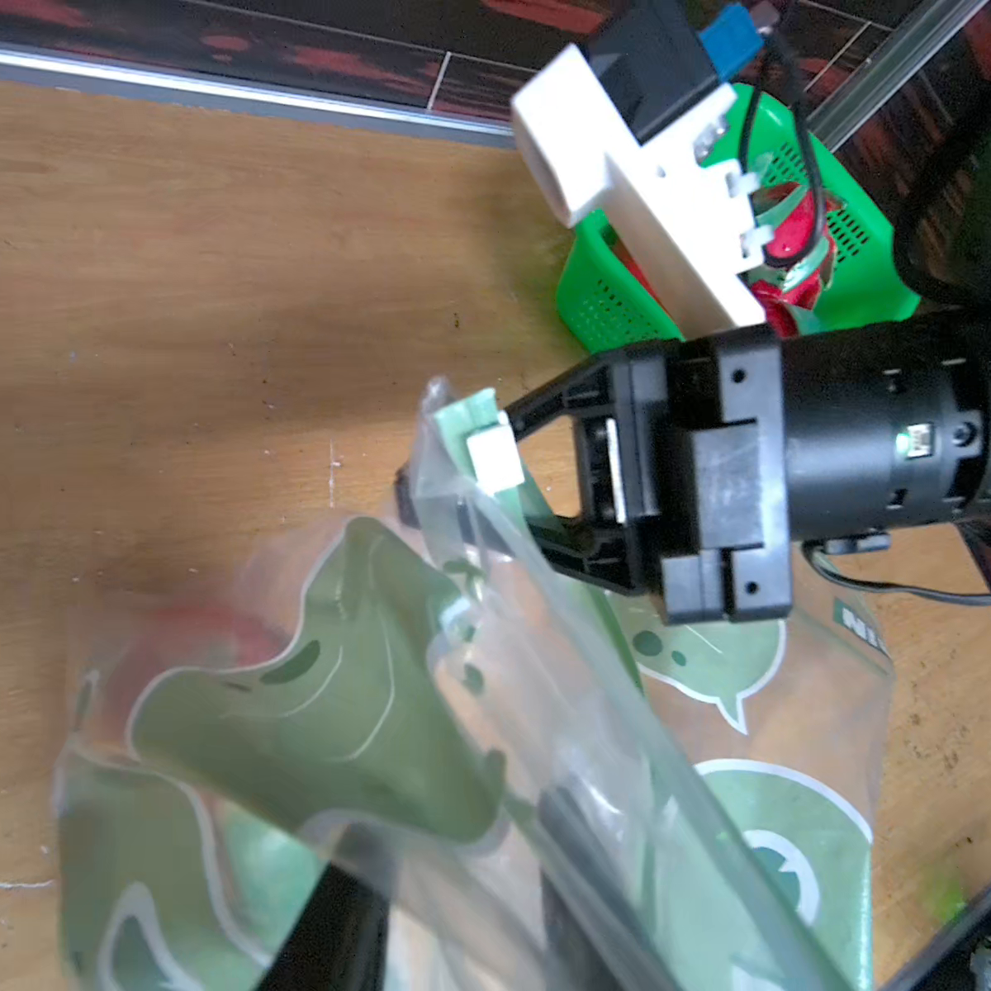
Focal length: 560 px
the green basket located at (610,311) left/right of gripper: Right.
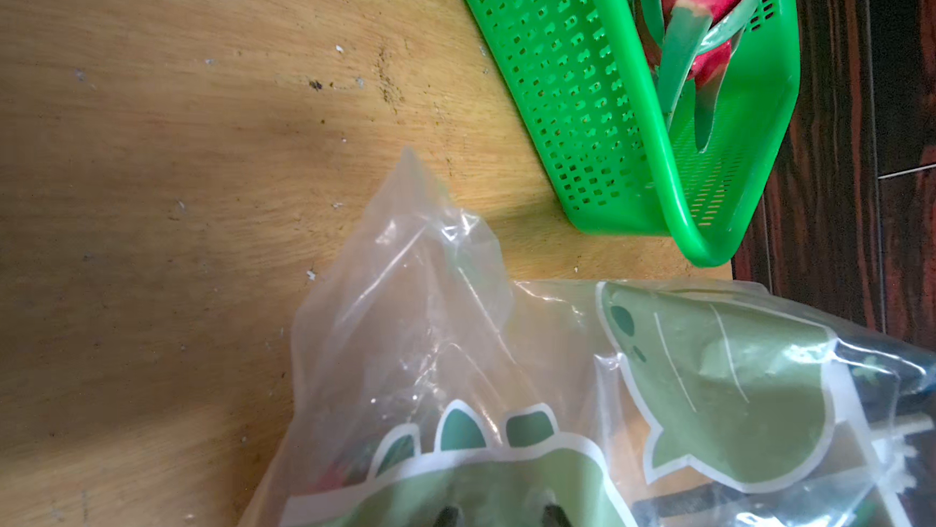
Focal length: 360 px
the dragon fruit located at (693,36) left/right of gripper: Right.
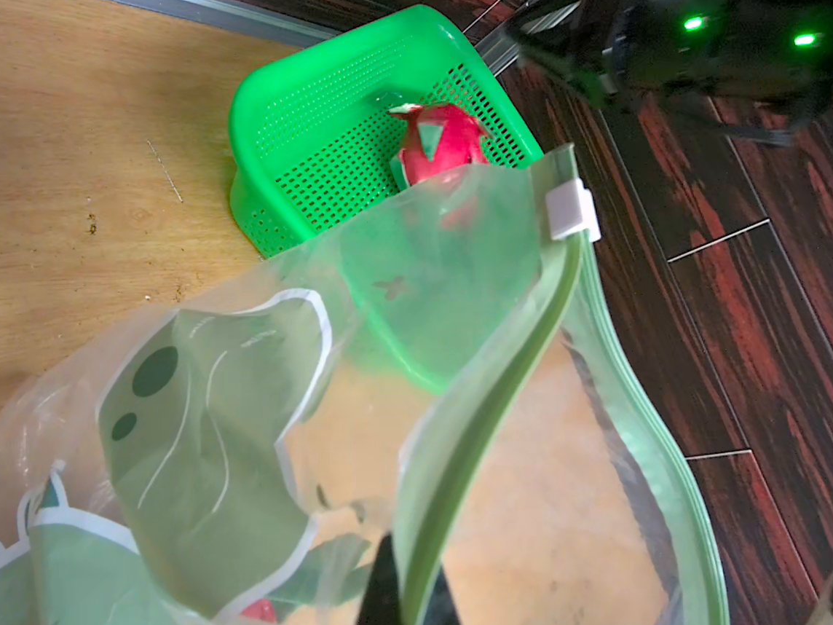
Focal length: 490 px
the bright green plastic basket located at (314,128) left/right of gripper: Left.
